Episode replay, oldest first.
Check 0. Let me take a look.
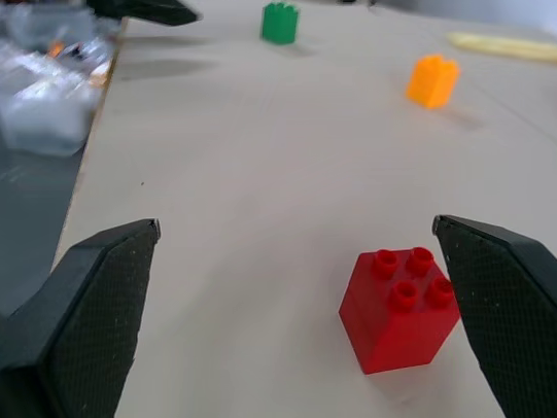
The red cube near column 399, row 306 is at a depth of fourteen centimetres.
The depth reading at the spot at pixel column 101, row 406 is seven centimetres.
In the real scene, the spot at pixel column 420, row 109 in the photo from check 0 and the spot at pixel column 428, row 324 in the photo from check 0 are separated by twenty-eight centimetres, point to point.
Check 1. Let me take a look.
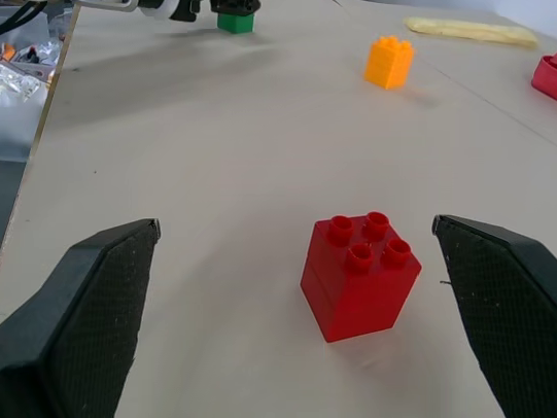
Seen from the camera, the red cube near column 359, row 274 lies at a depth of fourteen centimetres.
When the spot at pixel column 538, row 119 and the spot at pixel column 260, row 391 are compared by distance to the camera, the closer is the spot at pixel column 260, row 391.
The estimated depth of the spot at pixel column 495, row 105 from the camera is forty centimetres.
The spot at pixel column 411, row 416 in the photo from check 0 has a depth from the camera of fifteen centimetres.
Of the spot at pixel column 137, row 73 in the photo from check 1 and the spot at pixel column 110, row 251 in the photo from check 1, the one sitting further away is the spot at pixel column 137, row 73 in the photo from check 1.
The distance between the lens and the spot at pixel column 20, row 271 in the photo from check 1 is seventeen centimetres.
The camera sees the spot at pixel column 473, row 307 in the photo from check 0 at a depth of nine centimetres.
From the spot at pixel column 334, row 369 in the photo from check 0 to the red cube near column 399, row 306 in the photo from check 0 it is four centimetres.
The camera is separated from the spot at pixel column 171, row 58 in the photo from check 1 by thirty-eight centimetres.
